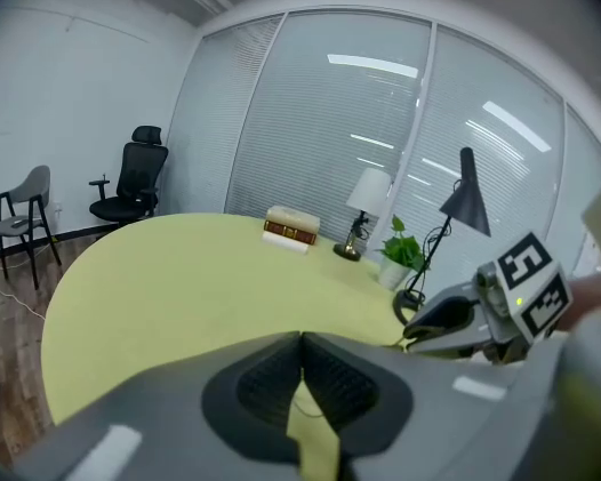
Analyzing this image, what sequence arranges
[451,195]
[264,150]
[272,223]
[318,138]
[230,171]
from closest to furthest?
[451,195] < [272,223] < [318,138] < [264,150] < [230,171]

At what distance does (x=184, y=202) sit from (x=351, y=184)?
5.026 feet

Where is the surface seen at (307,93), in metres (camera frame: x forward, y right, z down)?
(0.901, 0.052, -0.935)

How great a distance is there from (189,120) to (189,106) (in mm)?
166

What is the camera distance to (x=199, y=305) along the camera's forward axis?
246 mm

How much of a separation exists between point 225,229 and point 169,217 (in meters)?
0.21

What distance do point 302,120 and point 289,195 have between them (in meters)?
0.49

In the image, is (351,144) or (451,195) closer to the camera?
(451,195)

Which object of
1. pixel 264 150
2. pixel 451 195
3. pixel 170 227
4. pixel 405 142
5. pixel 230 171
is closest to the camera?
pixel 451 195

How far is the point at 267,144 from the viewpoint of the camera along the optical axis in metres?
1.06

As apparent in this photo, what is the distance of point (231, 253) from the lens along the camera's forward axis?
1.460 ft

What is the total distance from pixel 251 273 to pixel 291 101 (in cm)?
113.5

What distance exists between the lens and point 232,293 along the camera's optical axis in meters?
0.30

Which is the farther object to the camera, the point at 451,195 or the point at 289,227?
the point at 289,227

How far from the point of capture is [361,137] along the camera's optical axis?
0.86 meters

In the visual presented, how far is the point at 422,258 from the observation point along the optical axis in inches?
19.16

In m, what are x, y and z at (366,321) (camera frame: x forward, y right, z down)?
(0.339, 0.143, 0.175)

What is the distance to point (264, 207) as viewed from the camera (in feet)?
3.76

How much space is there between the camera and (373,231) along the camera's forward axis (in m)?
0.91

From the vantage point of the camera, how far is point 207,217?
64.8 cm

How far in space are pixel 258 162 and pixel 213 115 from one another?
27.69 inches

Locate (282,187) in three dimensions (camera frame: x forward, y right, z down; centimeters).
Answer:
(107.6, -11.2, -33.9)

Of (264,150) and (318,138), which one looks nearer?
(318,138)
